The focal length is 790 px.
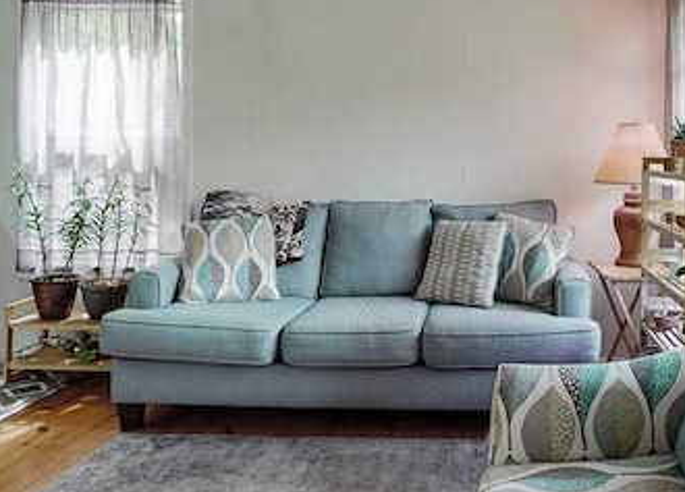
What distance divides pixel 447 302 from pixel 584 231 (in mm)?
1189

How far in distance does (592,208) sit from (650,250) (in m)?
1.05

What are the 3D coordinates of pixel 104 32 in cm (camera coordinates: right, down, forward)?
(-136, -122, 435)

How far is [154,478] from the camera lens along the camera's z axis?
292cm

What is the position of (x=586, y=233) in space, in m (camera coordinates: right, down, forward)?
(1.34, -0.08, 4.51)

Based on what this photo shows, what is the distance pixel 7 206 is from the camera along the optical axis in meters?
4.48

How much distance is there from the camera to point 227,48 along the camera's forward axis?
4434 millimetres

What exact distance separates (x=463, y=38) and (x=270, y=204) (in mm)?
1427

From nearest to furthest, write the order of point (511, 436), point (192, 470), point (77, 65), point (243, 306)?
point (511, 436), point (192, 470), point (243, 306), point (77, 65)

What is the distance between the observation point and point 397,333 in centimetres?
335

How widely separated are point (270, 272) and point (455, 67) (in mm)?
1589

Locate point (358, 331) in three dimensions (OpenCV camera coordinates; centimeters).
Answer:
(6, 35, 337)

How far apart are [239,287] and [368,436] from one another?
0.92 meters

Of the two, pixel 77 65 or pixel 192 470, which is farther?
pixel 77 65

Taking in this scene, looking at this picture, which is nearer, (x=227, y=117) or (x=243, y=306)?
(x=243, y=306)

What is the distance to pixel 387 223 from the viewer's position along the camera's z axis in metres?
4.13

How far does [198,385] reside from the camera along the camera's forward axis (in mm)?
3411

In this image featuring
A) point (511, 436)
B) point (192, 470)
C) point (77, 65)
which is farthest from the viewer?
point (77, 65)

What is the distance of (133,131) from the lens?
4409 mm

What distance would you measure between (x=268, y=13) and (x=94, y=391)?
2.26 meters

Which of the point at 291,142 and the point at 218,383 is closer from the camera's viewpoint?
the point at 218,383

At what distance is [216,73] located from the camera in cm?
445

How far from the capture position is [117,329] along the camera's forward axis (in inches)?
132
